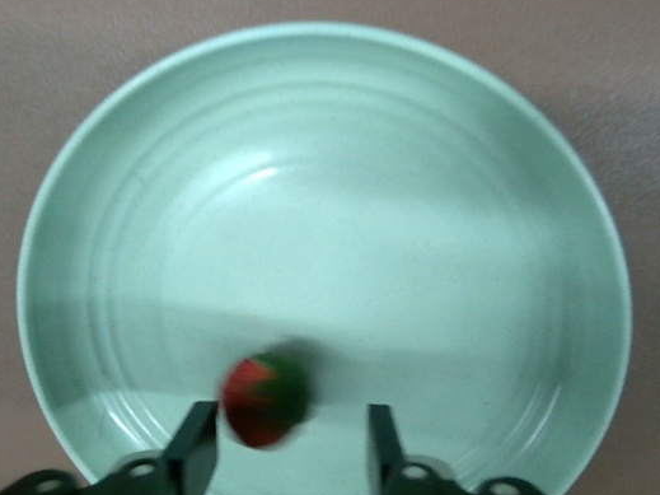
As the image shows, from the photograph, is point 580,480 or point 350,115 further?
point 580,480

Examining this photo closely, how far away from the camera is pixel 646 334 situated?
17.8cm

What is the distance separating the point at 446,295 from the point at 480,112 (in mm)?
63

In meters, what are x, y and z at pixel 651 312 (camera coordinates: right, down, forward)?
(0.115, 0.023, 0.176)

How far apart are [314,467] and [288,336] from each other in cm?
5.7

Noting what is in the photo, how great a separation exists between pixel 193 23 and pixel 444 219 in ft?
0.34

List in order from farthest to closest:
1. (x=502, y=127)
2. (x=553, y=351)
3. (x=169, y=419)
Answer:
1. (x=169, y=419)
2. (x=553, y=351)
3. (x=502, y=127)

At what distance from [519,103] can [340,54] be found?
5.2 centimetres

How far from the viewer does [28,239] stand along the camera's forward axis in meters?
0.15

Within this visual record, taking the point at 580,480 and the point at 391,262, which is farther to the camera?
the point at 580,480

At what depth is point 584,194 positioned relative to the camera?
0.470 feet

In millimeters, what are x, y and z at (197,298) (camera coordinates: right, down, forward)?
(-49, 19, 180)

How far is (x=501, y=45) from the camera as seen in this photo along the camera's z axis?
0.518 ft

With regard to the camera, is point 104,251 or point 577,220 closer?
point 577,220

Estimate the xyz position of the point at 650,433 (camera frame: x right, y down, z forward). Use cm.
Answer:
(12.3, 7.1, 18.8)

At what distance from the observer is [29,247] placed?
6.14 inches

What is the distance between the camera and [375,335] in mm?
179

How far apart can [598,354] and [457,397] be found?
51 millimetres

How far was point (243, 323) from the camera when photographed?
182 mm

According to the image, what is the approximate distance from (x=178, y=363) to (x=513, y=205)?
0.13 m

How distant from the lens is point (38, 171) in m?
0.18

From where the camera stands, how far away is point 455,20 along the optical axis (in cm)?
15.7

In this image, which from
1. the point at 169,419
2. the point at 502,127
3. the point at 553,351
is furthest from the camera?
the point at 169,419
